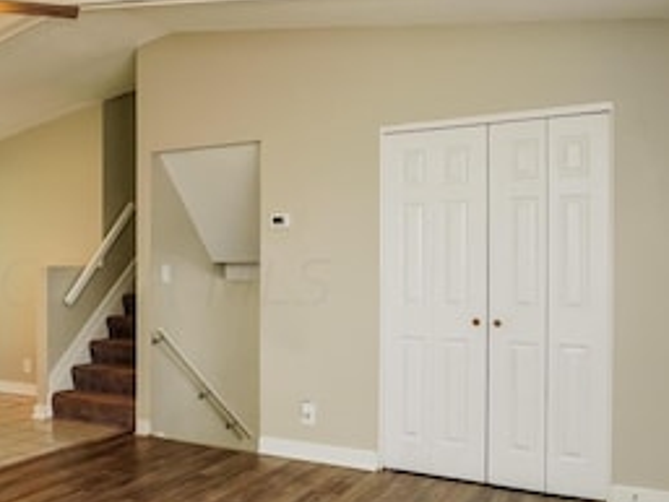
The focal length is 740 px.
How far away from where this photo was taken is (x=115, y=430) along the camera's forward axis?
17.4ft

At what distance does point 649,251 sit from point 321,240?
1.71 metres

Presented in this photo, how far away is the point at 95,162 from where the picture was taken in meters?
6.58

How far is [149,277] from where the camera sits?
17.3 feet

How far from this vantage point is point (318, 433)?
4714 millimetres

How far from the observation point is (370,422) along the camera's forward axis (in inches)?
181

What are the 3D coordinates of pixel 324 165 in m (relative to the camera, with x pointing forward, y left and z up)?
(4.71, 0.10, 0.53)

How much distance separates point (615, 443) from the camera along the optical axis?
4.14 metres

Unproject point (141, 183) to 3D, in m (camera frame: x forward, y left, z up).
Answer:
(5.24, 1.41, 0.49)

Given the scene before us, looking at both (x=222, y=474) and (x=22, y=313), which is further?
(x=22, y=313)

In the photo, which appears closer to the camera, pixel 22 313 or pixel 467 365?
pixel 467 365

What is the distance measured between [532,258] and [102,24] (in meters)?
3.00

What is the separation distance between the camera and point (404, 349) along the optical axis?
4550mm

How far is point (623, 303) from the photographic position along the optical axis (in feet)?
13.6

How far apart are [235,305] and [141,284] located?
0.71 m

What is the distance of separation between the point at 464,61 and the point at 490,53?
0.45ft

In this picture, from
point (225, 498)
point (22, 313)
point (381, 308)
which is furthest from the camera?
point (22, 313)

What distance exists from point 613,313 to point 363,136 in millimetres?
1641

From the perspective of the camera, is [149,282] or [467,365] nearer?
[467,365]

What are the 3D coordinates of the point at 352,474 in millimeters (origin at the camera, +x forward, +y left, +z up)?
(4454, -75, -1323)

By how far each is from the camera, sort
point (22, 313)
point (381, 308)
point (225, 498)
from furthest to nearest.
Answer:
point (22, 313)
point (381, 308)
point (225, 498)

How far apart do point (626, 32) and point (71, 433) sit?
4225 millimetres

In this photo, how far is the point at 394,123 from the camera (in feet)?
14.9
